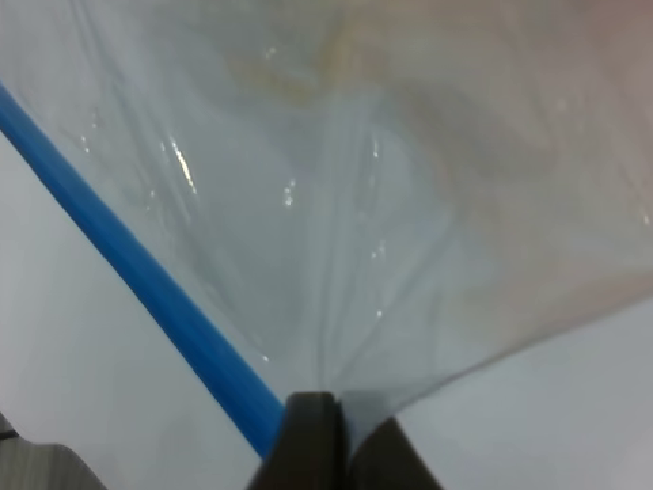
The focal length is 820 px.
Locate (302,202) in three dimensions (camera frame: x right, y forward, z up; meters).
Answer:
(-0.008, 0.283, 0.015)

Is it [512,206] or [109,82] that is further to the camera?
[109,82]

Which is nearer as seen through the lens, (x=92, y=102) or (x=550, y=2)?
(x=550, y=2)

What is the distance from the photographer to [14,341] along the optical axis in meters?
0.419

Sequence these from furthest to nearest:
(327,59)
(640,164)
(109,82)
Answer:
(109,82) → (327,59) → (640,164)

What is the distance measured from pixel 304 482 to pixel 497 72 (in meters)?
0.163

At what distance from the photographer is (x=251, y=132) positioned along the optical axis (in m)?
0.298

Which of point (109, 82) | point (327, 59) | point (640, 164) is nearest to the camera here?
point (640, 164)

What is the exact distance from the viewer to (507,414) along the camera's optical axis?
229 mm

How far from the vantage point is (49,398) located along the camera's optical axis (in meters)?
0.396

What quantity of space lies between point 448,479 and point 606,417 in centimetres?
5.4

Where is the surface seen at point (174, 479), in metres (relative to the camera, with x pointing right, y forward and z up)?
(-0.062, 0.331, -0.095)

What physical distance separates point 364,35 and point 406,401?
0.115 m

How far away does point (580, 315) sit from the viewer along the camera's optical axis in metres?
0.215

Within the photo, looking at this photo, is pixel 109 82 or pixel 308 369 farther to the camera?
pixel 109 82

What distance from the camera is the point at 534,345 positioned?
0.223 meters

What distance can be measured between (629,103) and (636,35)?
16 millimetres

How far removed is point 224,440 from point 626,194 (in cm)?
17.6

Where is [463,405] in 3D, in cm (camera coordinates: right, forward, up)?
(3.9, 23.8, -4.6)

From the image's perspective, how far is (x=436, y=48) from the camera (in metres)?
0.241

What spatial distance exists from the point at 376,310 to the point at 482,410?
0.045m

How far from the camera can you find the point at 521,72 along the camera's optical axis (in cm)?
22.3

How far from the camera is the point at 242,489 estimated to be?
0.997ft
